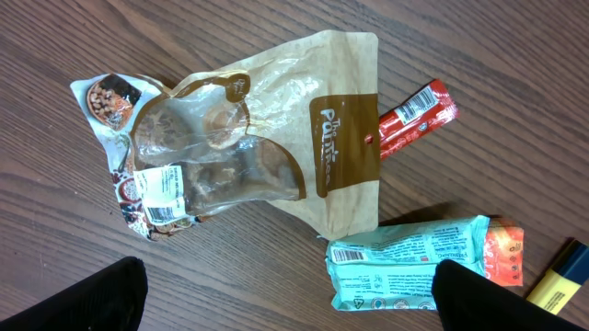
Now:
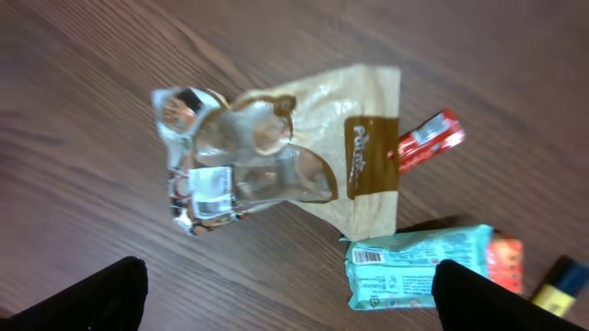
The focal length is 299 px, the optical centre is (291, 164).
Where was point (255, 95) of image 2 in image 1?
[201, 77]
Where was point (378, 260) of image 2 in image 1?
[361, 259]
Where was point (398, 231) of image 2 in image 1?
[381, 224]
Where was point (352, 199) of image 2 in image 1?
[324, 196]
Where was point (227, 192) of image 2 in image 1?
[180, 195]
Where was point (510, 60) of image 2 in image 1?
[514, 11]
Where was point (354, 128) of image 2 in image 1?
[322, 112]
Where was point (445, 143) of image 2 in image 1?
[435, 121]
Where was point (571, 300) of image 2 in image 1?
[577, 287]
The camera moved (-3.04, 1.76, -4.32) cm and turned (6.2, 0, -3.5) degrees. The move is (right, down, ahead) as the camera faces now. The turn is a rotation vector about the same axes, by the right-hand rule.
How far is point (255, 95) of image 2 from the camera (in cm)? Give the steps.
Same point in image 1: (201, 77)
Lens distortion: small
Without the rotation = (201, 77) rotated by (-6.2, 0, 3.5) degrees = (208, 106)
Shift in x = 208 − 255 = -47 px
Pixels from centre = 208 − 291 = -83 px
Depth = (focal length × move right − pixels from centre × move ahead) / shift = (299 × (-3.04) − (-83) × (-4.32)) / (-47) = (-908.96 − 358.56) / (-47) = -1267.52 / (-47) = 27.0 cm
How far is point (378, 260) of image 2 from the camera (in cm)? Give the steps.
Same point in image 1: (361, 259)
Lens distortion: small
Without the rotation = (361, 259) rotated by (-6.2, 0, 3.5) degrees = (357, 300)
Shift in y = 300 − 260 = 40 px
Pixels from centre = 300 − 164 = 136 px
Depth = (focal length × move down − pixels from centre × move ahead) / shift = (299 × 1.76 − 136 × (-4.32)) / 40 = (526.24 − (-587.52)) / 40 = 1113.76 / 40 = 27.8 cm
